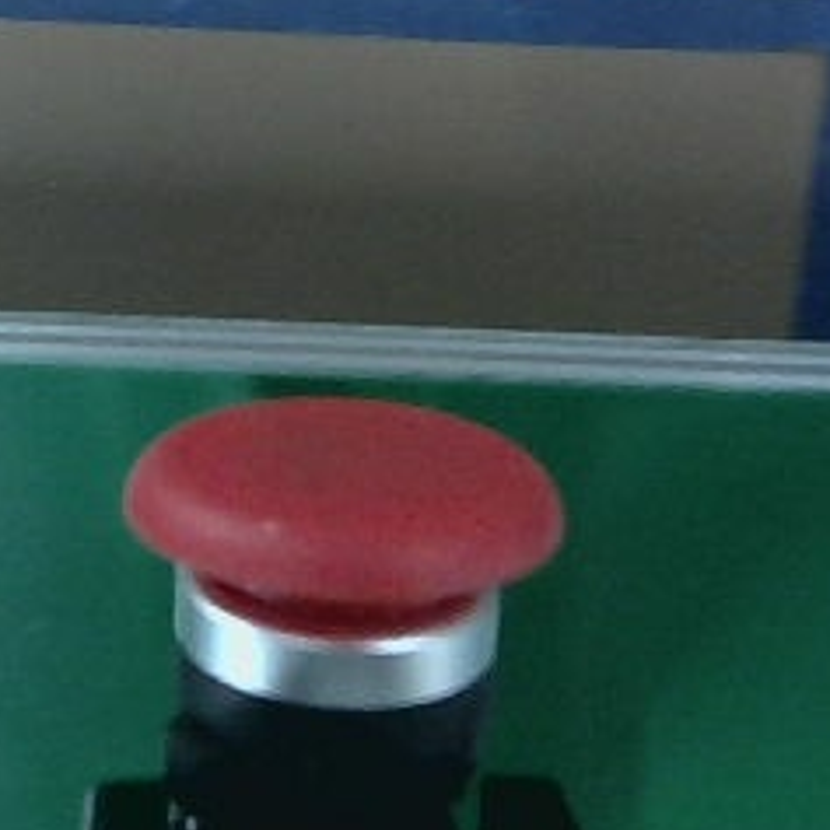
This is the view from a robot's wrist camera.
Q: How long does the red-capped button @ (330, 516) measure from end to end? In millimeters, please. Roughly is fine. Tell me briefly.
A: The longest measurement of the red-capped button @ (330, 516) is around 40 mm.
